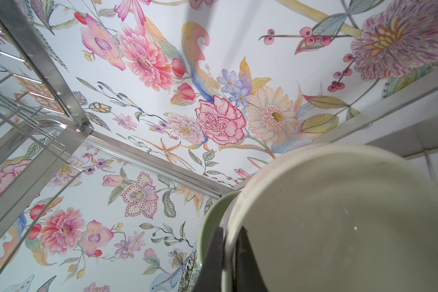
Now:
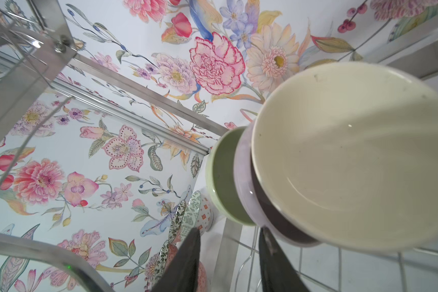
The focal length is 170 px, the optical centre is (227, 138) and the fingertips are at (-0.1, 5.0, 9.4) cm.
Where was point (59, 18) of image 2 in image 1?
[79, 108]
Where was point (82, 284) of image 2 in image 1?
out of view
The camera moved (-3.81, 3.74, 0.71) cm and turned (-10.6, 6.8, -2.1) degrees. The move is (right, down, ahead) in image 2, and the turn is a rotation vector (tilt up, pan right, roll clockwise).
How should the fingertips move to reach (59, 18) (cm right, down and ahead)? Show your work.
Same point in image 1: (79, 108)
Lens distortion: small, but non-square pixels can throw off triangulation
Depth: about 18.1 cm
Right of the camera: about -17.9 cm
Down from the camera: about -11.9 cm
Offset = (right, down, depth) - fingertips = (-17.9, -11.9, 18.1) - (-0.1, 5.0, 9.4) = (-17.8, -16.9, 8.7) cm
Between the fingers? no
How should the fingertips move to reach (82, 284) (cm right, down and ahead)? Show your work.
Same point in image 1: out of view, so can't triangulate
Depth: about 16.9 cm
Right of the camera: about -14.4 cm
Down from the camera: about 13.7 cm
Offset = (right, down, depth) - fingertips = (-14.4, 13.7, 16.9) - (-0.1, 5.0, 9.4) = (-14.3, 8.7, 7.5) cm
Between the fingers? no
